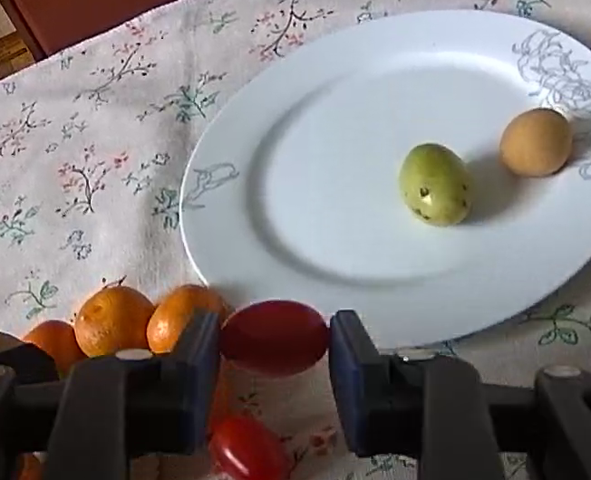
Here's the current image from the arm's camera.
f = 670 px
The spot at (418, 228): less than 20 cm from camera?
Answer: No
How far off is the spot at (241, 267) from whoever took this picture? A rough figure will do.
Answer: 28 cm
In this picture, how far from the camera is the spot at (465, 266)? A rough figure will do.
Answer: 25 cm
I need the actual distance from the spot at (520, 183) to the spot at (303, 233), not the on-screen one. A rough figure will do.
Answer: 9 cm
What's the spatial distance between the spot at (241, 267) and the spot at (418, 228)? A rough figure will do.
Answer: 7 cm
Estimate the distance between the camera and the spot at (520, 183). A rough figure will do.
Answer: 27 cm
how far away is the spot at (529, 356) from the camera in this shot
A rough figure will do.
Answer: 22 cm
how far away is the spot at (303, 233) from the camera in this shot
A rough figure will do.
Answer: 29 cm
